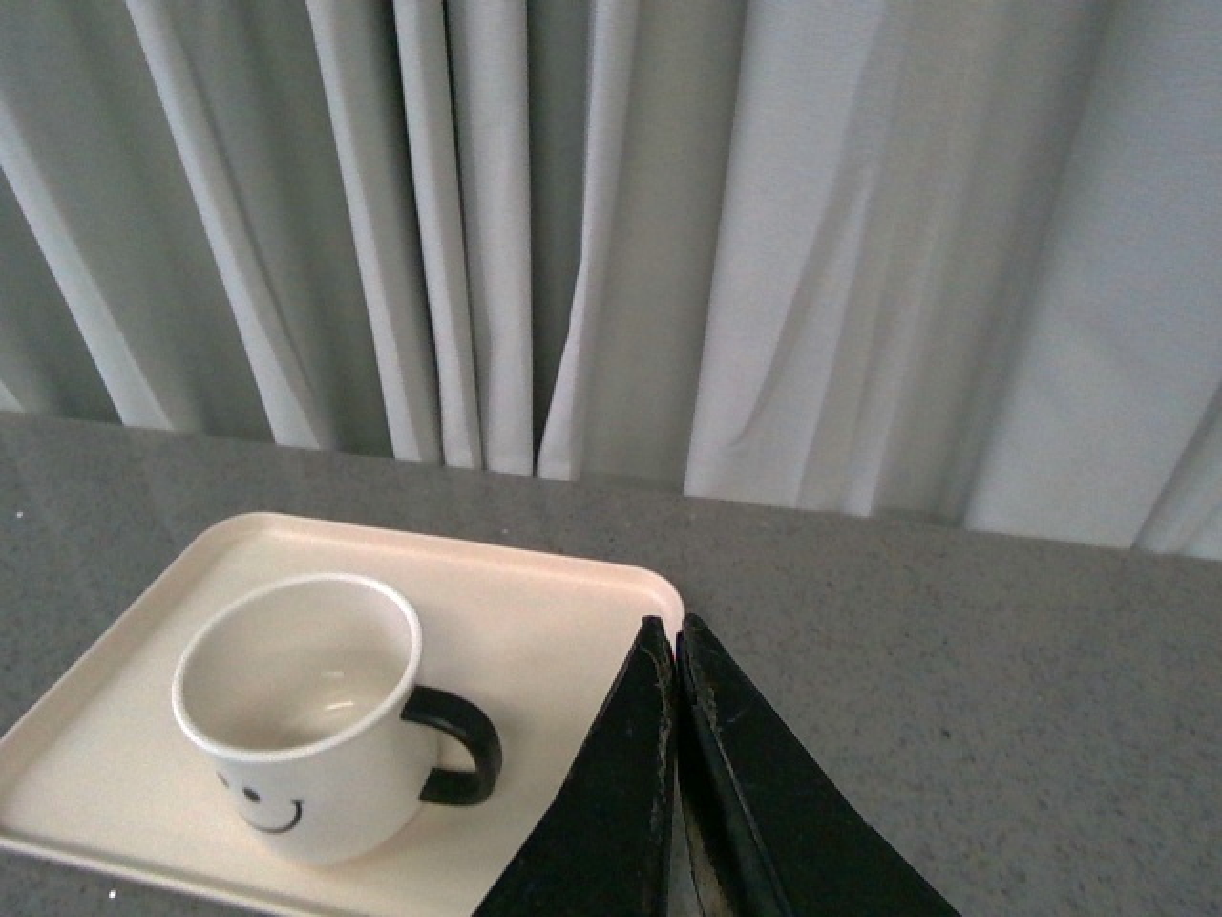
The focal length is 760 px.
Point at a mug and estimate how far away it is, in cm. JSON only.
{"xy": [294, 692], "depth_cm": 35.5}
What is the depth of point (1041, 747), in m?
0.36
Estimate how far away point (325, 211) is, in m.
0.49
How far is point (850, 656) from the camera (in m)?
0.41
